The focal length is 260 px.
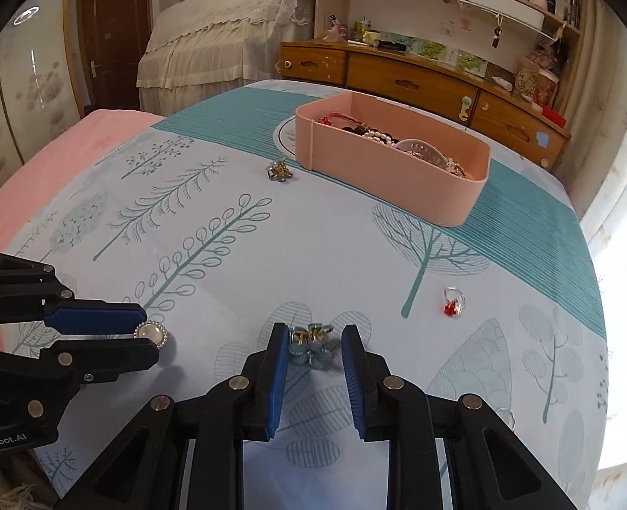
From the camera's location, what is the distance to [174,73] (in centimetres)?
120.0

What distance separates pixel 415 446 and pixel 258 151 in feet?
0.877

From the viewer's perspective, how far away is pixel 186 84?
119.3cm

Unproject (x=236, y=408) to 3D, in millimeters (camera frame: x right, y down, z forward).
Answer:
(-22, 44, 64)

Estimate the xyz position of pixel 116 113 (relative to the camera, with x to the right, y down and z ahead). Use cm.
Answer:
(-92.4, -68.5, 84.4)

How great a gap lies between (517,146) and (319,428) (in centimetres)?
91.8

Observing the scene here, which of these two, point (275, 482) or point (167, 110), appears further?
point (167, 110)

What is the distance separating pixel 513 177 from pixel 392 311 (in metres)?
0.295

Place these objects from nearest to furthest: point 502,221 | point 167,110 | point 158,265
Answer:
point 158,265 → point 502,221 → point 167,110

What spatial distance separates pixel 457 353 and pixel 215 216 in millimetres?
186

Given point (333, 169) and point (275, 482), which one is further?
point (333, 169)

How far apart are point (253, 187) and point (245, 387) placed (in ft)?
0.560

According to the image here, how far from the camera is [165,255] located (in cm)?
16.1

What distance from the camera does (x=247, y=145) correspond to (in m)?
0.261

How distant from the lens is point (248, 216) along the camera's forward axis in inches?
7.34

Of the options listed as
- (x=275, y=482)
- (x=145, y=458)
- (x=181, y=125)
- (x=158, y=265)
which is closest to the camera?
(x=145, y=458)

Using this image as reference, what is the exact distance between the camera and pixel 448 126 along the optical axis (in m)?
0.210

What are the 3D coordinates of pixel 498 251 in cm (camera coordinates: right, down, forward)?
(15.0, -0.5, 17.6)

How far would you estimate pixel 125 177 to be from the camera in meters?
0.230

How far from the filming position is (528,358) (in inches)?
4.61

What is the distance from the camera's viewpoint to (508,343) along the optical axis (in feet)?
0.411

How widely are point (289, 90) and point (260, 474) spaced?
522 millimetres

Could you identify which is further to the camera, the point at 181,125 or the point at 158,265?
the point at 181,125
